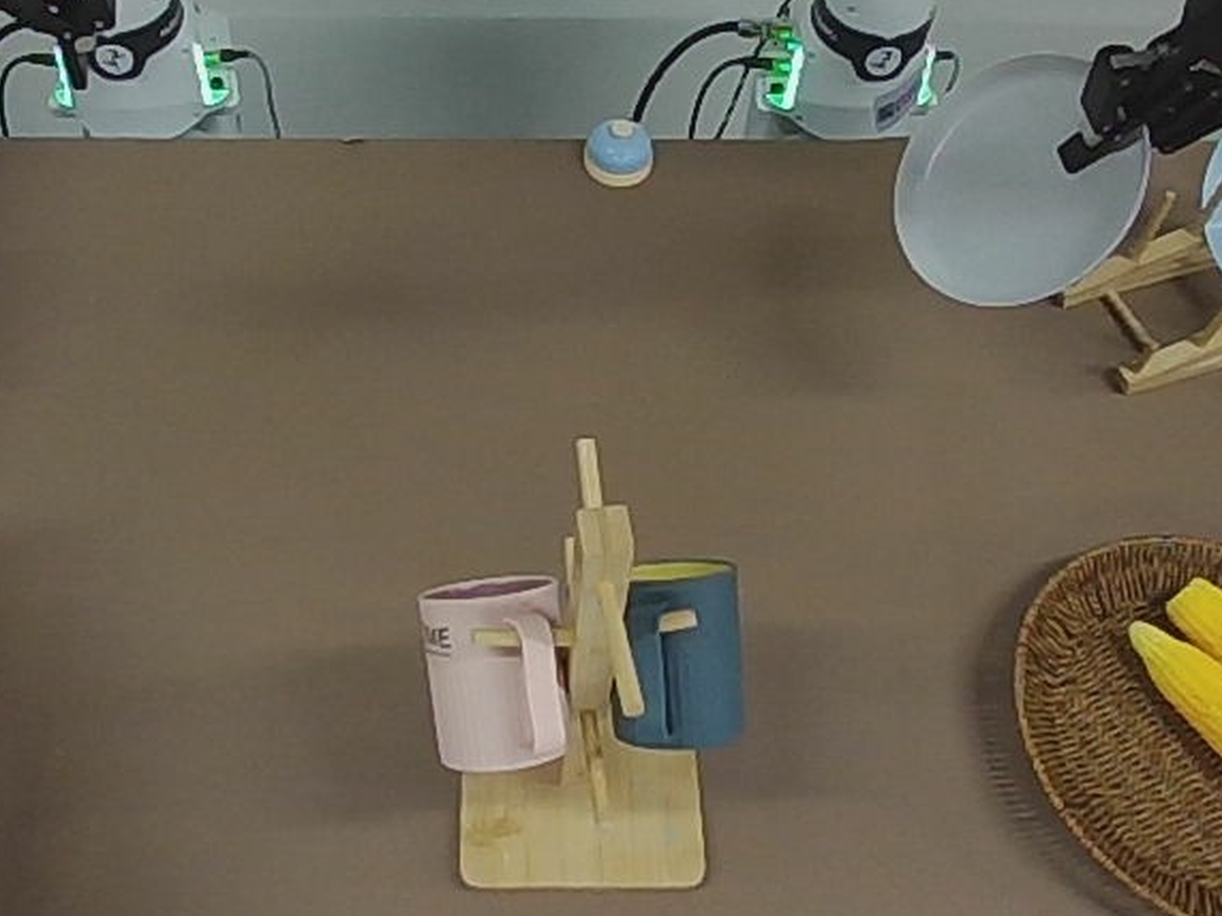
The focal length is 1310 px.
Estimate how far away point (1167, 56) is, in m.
0.815
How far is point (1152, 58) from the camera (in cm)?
82.2
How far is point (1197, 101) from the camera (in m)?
0.847
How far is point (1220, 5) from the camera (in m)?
0.789
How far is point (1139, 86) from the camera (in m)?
0.846
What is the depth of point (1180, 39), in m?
0.810
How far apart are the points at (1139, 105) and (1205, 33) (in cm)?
7.2
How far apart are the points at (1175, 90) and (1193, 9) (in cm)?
5.2
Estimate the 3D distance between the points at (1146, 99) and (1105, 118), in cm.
2.7
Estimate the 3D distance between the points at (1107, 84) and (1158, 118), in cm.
6.7
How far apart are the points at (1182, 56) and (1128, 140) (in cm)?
8.6
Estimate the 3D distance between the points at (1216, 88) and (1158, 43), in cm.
5.4
